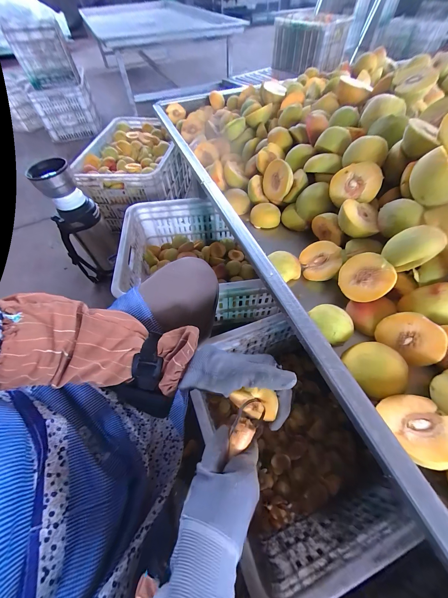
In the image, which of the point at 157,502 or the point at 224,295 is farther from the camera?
the point at 224,295

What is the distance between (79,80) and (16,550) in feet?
5.852

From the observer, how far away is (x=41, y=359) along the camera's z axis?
24.2 cm

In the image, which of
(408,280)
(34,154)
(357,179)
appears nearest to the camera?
(408,280)

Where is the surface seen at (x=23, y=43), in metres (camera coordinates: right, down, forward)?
(-0.916, -1.165, 1.021)

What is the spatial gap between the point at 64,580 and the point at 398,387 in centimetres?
37.4

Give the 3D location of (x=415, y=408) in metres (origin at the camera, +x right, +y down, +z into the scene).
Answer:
(0.186, 0.107, 0.218)

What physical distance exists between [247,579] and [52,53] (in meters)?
1.892

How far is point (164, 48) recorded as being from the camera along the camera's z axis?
1914 millimetres

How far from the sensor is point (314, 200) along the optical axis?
1.210ft

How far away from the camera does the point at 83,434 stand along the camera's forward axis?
0.910 ft

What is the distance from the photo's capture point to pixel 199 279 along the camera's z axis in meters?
0.347

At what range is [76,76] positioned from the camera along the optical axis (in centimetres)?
114.9

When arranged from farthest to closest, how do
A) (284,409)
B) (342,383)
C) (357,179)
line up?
(357,179) → (284,409) → (342,383)

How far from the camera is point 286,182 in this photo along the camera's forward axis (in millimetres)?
387

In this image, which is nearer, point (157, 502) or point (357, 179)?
point (157, 502)

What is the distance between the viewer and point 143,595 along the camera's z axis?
16.4 cm

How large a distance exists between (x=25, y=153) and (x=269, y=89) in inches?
68.67

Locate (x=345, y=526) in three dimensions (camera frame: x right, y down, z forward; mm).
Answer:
(192, 357, 351)

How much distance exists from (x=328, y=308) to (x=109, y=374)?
0.959 feet

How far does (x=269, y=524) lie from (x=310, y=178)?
2.164ft

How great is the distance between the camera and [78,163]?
2.676 feet

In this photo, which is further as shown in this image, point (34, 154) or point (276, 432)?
point (34, 154)
